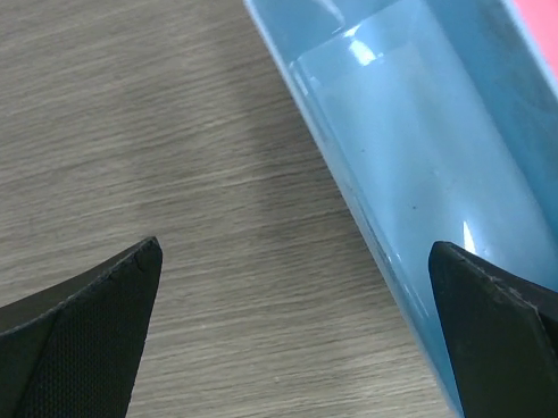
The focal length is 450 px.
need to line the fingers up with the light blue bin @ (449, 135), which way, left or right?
Right.
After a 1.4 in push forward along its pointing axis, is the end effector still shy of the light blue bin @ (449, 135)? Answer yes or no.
Yes.
